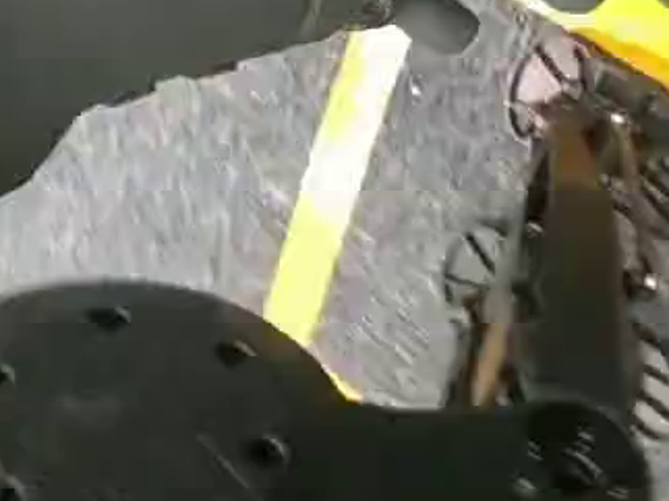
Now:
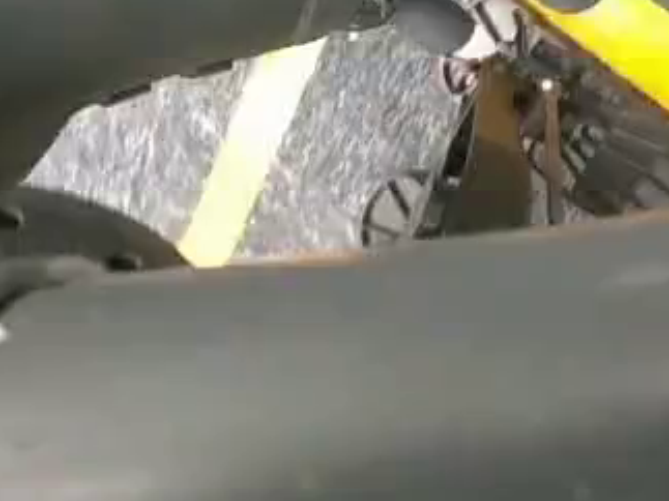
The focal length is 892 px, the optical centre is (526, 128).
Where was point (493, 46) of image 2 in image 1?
[557, 85]
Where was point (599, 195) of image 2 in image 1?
out of view
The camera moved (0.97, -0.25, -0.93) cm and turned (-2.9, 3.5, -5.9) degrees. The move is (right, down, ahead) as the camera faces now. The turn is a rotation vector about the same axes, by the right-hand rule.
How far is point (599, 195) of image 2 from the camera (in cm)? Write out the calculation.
Match in image 1: out of view, so can't triangulate
Depth ≈ 55.0 cm
